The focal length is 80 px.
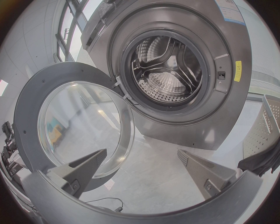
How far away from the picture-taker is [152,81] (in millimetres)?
557

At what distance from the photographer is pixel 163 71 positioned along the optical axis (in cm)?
46.8

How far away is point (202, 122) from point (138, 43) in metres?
0.363

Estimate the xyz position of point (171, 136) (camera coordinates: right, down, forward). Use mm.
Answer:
(192, 144, 426)

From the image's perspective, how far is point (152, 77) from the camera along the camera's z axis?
556mm

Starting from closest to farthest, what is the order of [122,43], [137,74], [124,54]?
[122,43], [124,54], [137,74]

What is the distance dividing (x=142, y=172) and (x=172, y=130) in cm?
35.6

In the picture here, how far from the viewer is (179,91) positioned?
0.476m

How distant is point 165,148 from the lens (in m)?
0.508

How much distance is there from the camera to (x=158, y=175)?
15.22 inches

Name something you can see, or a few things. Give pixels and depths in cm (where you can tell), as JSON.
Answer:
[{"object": "drum", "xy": [167, 70], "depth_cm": 44.6}, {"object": "basket", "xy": [263, 128]}, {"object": "open door", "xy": [78, 122]}, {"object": "dark clothes", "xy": [259, 161]}]

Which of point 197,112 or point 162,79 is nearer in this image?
point 197,112

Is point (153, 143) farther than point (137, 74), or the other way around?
point (153, 143)

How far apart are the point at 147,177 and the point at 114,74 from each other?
62.8cm

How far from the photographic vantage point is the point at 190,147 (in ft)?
1.344

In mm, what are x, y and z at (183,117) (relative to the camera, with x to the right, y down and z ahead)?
(183, 24, 292)

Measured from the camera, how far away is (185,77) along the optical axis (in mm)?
415

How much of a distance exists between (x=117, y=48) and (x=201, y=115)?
392 millimetres
